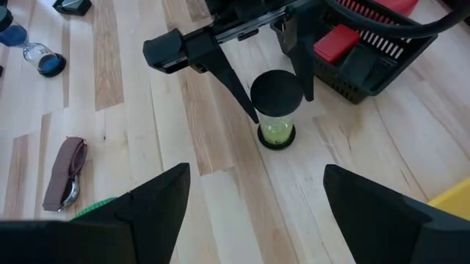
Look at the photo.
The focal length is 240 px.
Is the tool tip left of the hourglass at pixel (277, 120)? Format: JSON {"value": true}
What about the red block at pixel (341, 40), within 22 inches of the jaw tips? Format: JSON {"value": true}
How far in front of the end effector tip, along its axis, is the hourglass at pixel (277, 120) in inches? Format: JSON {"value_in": 4.4}
